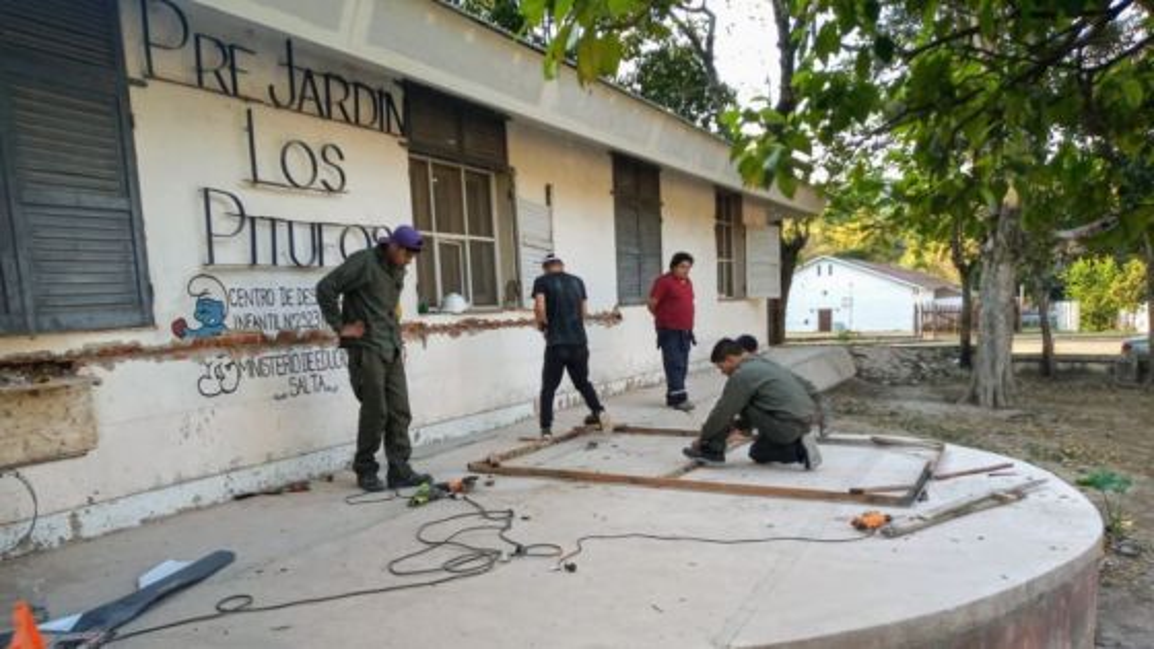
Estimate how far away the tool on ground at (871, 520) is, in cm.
344.8
